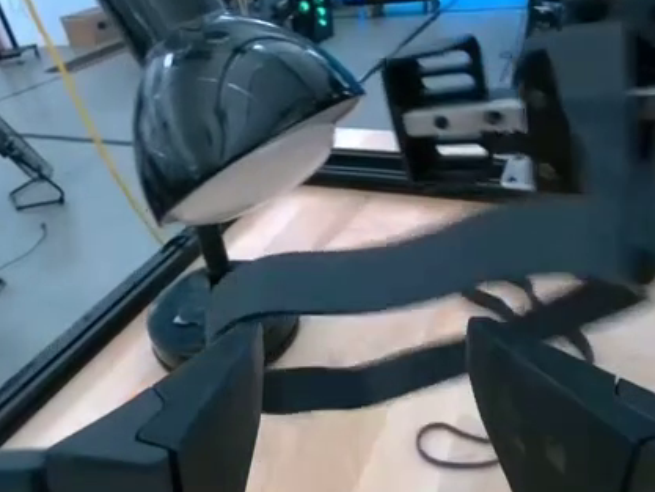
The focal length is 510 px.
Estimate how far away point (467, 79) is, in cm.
18.2
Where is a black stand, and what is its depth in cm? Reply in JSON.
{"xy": [176, 321], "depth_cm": 41.5}
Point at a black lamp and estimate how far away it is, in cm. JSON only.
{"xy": [245, 98], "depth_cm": 23.9}
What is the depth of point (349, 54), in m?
4.105
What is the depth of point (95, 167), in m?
3.125
